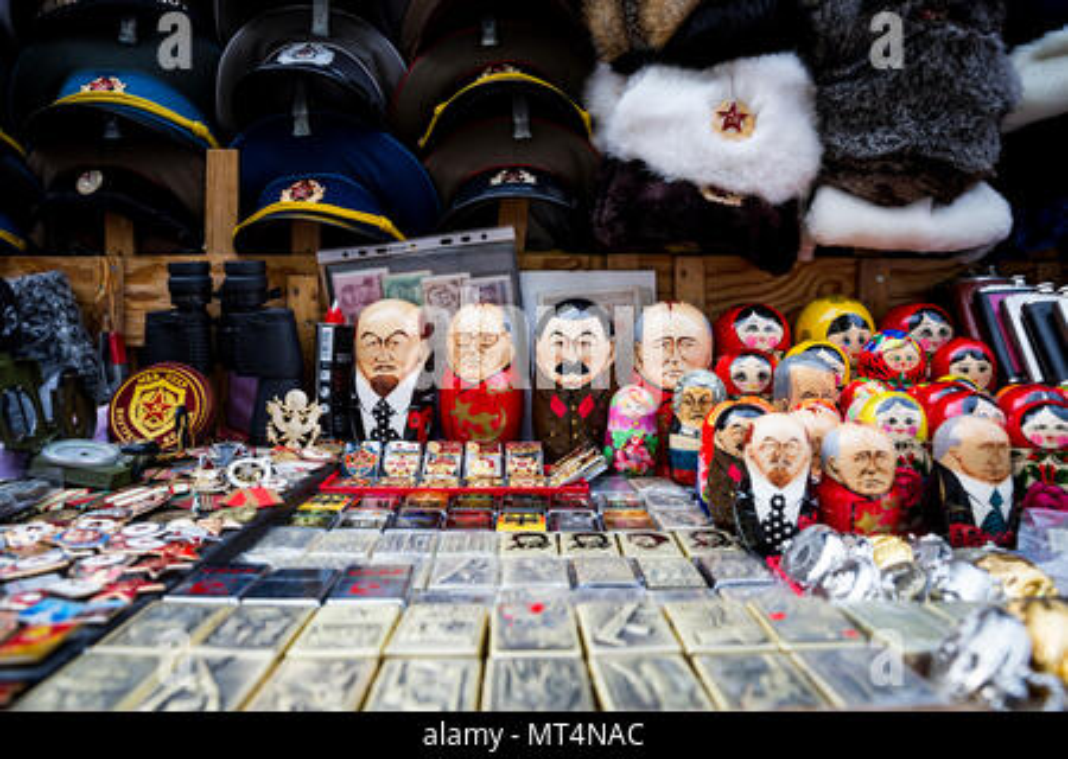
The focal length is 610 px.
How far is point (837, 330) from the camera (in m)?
0.759
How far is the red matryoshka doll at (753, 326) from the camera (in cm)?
74.5
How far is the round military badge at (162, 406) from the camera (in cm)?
71.7
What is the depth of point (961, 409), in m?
0.561
